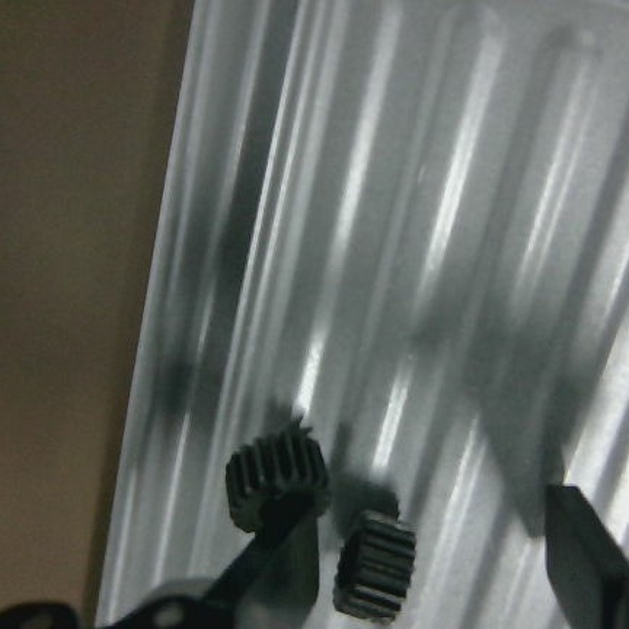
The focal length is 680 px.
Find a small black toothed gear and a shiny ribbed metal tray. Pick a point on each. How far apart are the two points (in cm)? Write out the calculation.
Small black toothed gear: pixel (379, 552), depth ≈ 14.4 cm
Shiny ribbed metal tray: pixel (540, 256), depth ≈ 13.9 cm
Gap in the image plane ≈ 7.1 cm
Depth gap = 14.4 - 13.9 = 0.5 cm
Total distance = √(gap in the image plane² + depth gap²) = √(7.1² + 0.5²) = 7.1 cm
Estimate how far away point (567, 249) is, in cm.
13.8
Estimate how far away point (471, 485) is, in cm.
15.2
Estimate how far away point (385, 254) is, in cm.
14.1
